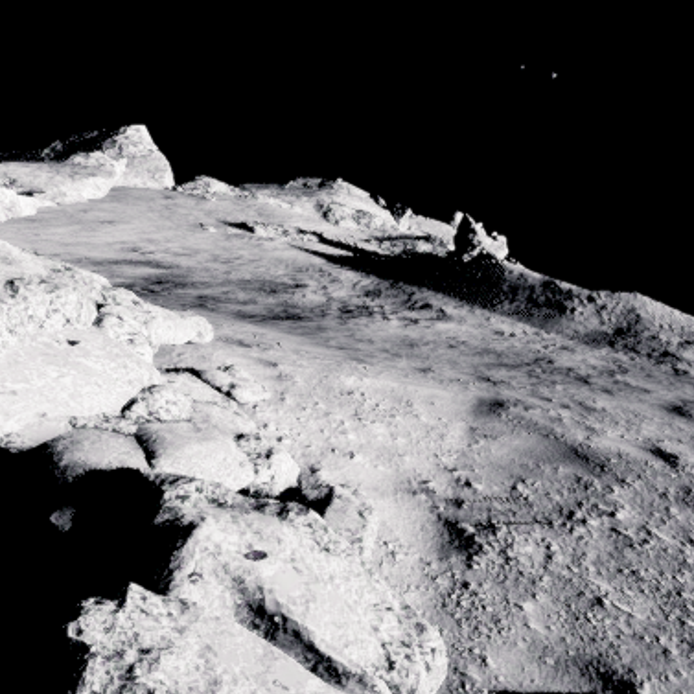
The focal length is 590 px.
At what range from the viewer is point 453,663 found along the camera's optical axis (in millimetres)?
2618

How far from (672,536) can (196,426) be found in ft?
10.6

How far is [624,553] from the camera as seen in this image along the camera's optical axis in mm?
3660

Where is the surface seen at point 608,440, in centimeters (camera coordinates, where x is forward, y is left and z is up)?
(606, -279, -99)

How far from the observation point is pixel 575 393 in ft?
30.6

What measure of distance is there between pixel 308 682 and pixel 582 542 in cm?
254

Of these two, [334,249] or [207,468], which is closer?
[207,468]

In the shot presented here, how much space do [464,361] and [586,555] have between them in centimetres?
868

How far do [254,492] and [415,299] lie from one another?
25.2 meters

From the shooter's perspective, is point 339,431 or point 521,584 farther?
point 339,431

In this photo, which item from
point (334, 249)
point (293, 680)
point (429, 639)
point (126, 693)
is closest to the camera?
point (126, 693)

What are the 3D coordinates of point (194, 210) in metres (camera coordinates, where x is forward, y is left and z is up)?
(41.68, 10.37, 9.53)

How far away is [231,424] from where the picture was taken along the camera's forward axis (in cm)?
354

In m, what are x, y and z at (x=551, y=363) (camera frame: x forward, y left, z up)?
(14.49, -5.21, -0.41)

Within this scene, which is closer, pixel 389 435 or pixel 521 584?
pixel 521 584

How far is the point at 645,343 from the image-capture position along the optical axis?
72.3ft

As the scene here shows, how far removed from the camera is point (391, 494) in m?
4.05

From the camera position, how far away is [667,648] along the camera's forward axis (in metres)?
2.77

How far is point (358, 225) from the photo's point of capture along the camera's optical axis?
2087 inches

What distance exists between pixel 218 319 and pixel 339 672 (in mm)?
9270

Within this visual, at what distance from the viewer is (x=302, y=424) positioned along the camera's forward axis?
186 inches

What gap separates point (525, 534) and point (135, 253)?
25279 millimetres

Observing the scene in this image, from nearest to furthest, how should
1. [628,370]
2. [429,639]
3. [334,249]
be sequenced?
[429,639] → [628,370] → [334,249]
